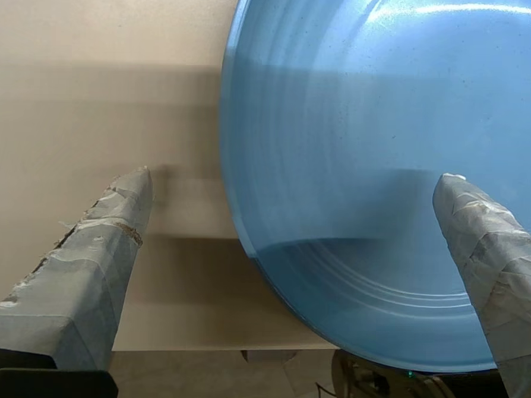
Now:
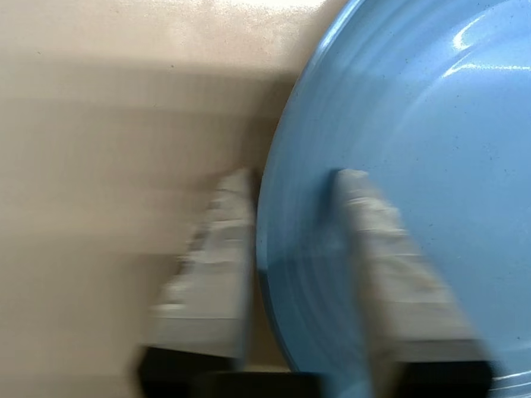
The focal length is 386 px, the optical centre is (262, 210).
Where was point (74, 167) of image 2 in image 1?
[42, 104]
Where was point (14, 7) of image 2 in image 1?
out of view
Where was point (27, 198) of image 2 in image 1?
out of view
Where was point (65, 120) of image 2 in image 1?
[30, 55]
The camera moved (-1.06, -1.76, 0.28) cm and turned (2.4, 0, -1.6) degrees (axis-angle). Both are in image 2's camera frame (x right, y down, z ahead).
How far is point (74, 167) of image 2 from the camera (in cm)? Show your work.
Same point in image 1: (42, 104)
Lens distortion: small
With the camera's turn undone = (42, 104) rotated by (-2.4, 0, 1.6) degrees = (47, 115)
Disparity in y = 115 − 167 = -52 px
Pixels from centre = 115 − 210 = -95 px
Depth = (focal length × move down − pixels from centre × move ahead) ÷ disparity = (386 × (-1.76) − (-95) × 0.28) ÷ (-52) = (-679.36 − (-26.6)) ÷ (-52) = -652.76 ÷ (-52) = 12.6 cm
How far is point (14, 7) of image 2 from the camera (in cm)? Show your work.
Same point in image 1: out of view, so can't triangulate
Depth ≈ 10.5 cm
